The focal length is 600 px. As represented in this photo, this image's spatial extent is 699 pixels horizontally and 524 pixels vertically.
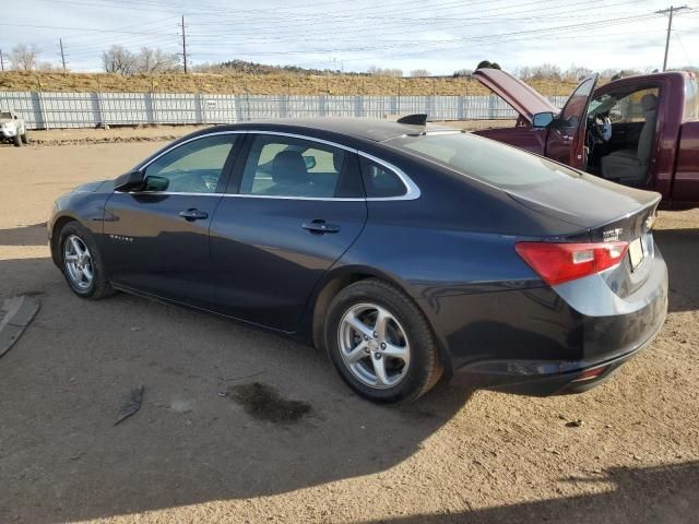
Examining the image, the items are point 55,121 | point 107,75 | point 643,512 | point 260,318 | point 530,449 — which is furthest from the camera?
point 107,75

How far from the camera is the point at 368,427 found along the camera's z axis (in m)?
3.27

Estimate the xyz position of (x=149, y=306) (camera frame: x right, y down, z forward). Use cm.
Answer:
(-173, 38, 518)

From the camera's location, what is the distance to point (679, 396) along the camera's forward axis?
3.56 m

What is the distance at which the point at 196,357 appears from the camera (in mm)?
4145

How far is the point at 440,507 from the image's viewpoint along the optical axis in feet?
8.67

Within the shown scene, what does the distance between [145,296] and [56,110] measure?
108ft

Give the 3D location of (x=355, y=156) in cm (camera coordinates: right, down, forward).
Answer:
(4, -63, 356)

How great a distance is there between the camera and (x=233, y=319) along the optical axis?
4133mm

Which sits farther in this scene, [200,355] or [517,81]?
[517,81]

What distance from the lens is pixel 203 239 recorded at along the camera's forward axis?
412cm

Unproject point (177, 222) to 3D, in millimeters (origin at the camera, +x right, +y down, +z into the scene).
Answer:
(-1231, -285, 4289)

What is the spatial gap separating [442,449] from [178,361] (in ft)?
6.39

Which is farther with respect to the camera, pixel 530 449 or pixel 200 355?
pixel 200 355

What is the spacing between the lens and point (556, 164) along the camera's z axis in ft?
13.5

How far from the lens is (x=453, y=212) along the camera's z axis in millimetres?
3092

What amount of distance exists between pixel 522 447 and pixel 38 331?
3.64 meters

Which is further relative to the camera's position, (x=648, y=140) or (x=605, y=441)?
(x=648, y=140)

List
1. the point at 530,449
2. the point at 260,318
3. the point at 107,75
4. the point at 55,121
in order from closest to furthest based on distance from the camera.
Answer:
the point at 530,449
the point at 260,318
the point at 55,121
the point at 107,75

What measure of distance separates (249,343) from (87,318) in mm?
1494

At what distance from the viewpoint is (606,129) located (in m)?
7.70

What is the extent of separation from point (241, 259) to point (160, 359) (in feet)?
3.08

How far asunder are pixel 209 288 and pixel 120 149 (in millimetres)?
20338
